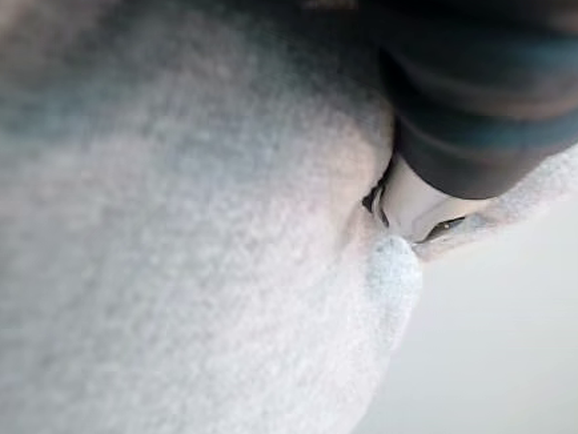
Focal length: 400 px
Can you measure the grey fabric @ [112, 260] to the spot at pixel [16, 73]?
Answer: approx. 0.035 m
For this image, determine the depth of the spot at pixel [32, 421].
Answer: approx. 0.081 m
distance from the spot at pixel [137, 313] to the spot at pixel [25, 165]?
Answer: approx. 0.032 m
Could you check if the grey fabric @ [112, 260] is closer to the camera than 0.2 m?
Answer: yes
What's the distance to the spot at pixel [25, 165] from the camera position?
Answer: approx. 0.073 m
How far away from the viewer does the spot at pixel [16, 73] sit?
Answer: approx. 0.072 m
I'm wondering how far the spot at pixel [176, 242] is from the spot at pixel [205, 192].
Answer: approx. 0.011 m
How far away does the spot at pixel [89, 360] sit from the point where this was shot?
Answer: approx. 0.082 m
